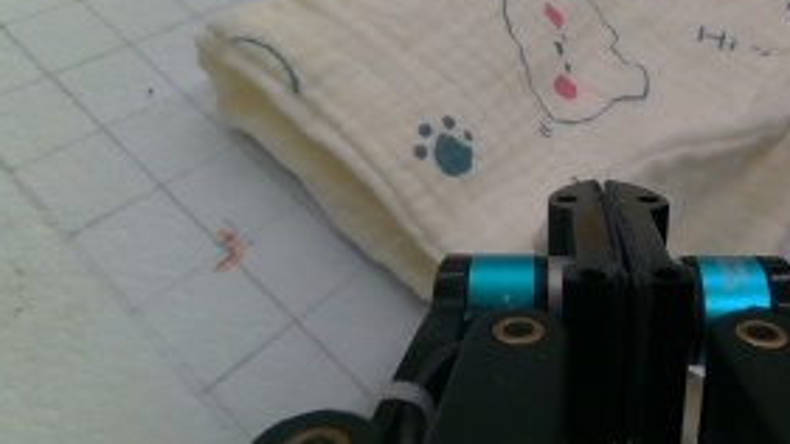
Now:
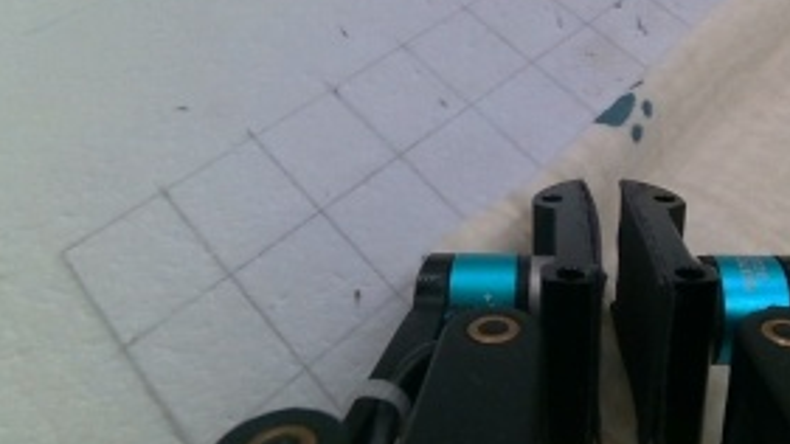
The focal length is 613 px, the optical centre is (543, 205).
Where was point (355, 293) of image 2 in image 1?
[148, 91]
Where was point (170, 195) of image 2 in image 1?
[5, 29]
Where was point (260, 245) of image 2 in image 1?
[76, 61]
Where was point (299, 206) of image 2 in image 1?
[112, 41]
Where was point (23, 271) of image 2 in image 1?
out of view
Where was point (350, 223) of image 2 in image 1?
[151, 52]
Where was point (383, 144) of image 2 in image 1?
[185, 10]
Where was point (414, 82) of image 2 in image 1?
out of view
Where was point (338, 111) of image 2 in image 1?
out of view
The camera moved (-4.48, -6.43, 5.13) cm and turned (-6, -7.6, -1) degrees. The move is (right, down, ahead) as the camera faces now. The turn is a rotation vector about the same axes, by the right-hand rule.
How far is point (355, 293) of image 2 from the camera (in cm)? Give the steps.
Same point in image 1: (148, 91)
Lens distortion: small
With the camera's turn undone = (148, 91) rotated by (6, 7.6, 1) degrees = (249, 28)
Disparity in y = 28 - 293 = -265 px
Pixels from centre = 28 - 205 = -177 px
Depth = (focal length * move down - pixels from centre * move ahead) / disparity = (613 * (-6.43) - (-177) * 5.13) / (-265) = (-3941.59 - (-908.01)) / (-265) = -3033.58 / (-265) = 11.4 cm
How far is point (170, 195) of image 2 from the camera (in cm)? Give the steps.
Same point in image 1: (5, 29)
Lens distortion: small
With the camera's turn undone = (5, 29) rotated by (6, 7.6, 1) degrees = (123, -30)
Disparity in y = -30 - 195 = -225 px
Pixels from centre = -30 - 205 = -235 px
Depth = (focal length * move down - pixels from centre * move ahead) / disparity = (613 * (-6.43) - (-235) * 5.13) / (-225) = (-3941.59 - (-1205.55)) / (-225) = -2736.04 / (-225) = 12.2 cm
